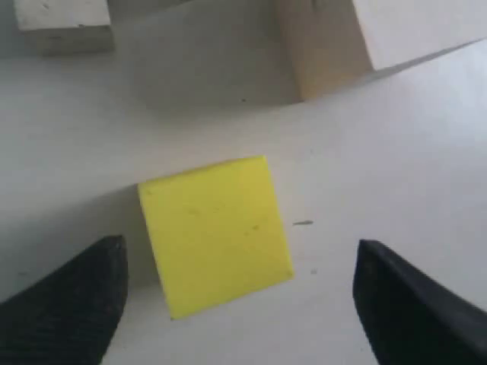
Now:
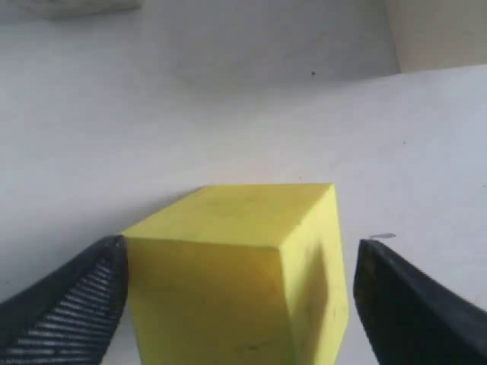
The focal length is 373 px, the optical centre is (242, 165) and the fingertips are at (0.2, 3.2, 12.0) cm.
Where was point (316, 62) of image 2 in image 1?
[244, 92]
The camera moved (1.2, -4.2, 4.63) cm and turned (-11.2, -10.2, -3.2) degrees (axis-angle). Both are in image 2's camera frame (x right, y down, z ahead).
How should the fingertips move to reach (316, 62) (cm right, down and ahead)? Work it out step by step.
Same point in image 1: (244, 92)
Lens distortion: small
With the camera's turn undone = (244, 92) rotated by (11.2, 10.2, 3.2) degrees = (320, 12)
Parallax in y = 12 - 62 = -50 px
Pixels from centre = 12 - 165 = -153 px
Depth = (focal length * move down - pixels from centre * move ahead) / parallax = (373 * (-4.2) - (-153) * 4.63) / (-50) = (-1566.6 - (-708.39)) / (-50) = -858.21 / (-50) = 17.2 cm
Right of the camera = (x - centre x) * depth / focal length = (316 - 242) * 17.2 / 373 = 3.4 cm
Down from the camera = (y - centre y) * depth / focal length = (62 - 165) * 17.2 / 373 = -4.7 cm
Offset = (right, down, depth) - fingertips = (3.4, -4.7, 17.2) - (0.2, 3.2, 12.0) = (3.2, -7.9, 5.2) cm
Between the fingers? no
